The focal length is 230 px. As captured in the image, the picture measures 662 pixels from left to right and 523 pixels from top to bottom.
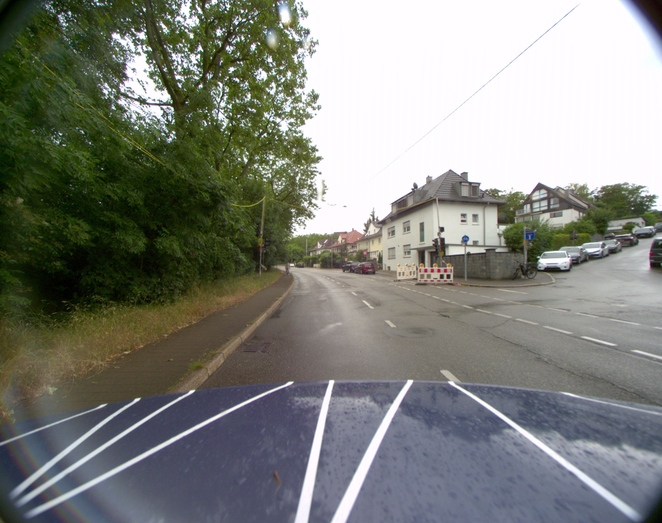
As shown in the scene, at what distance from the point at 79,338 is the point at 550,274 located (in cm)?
2372

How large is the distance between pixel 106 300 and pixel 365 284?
13173 mm

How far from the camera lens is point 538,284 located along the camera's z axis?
12562mm

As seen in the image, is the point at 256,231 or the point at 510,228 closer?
the point at 256,231

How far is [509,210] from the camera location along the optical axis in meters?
67.6

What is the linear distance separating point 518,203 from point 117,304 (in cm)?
8923

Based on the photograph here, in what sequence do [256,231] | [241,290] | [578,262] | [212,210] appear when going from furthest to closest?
1. [578,262]
2. [256,231]
3. [241,290]
4. [212,210]

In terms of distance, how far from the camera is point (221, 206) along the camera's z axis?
573cm

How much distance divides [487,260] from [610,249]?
956 inches

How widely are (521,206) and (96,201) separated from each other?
7193 centimetres

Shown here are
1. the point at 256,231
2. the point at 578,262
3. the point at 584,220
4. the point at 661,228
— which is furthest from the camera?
the point at 661,228

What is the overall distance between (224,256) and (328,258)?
4528cm

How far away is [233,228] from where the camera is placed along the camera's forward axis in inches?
280

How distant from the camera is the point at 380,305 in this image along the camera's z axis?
29.0ft

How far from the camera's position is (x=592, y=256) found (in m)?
23.1

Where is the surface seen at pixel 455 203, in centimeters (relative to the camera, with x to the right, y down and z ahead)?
(1290, -632, 2433)

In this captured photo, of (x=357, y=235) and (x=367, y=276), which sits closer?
(x=367, y=276)

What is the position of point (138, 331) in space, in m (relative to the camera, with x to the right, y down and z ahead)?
(-3.65, 1.26, 4.37)

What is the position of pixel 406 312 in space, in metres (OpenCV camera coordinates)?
(2.47, 1.59, 7.68)

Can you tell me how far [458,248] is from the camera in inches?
809

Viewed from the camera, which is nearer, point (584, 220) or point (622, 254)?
point (622, 254)

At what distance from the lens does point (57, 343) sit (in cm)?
381

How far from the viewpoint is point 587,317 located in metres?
6.21
